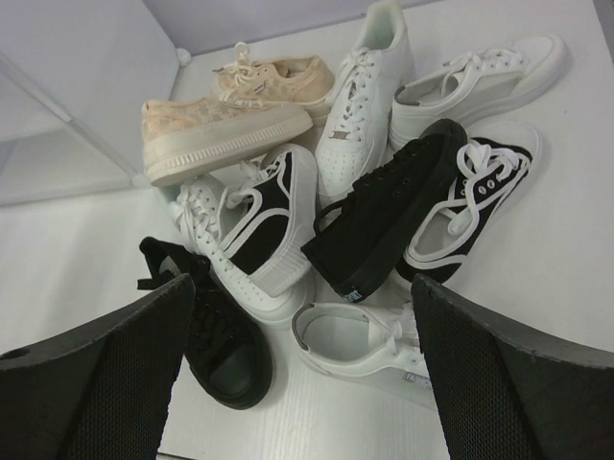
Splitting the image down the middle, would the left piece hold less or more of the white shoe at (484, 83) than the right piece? Less.
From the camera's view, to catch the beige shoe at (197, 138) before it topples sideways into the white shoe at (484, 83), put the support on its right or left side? Right.
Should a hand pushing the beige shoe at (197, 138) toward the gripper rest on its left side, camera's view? Yes.
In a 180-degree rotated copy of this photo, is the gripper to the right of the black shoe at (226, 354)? No.
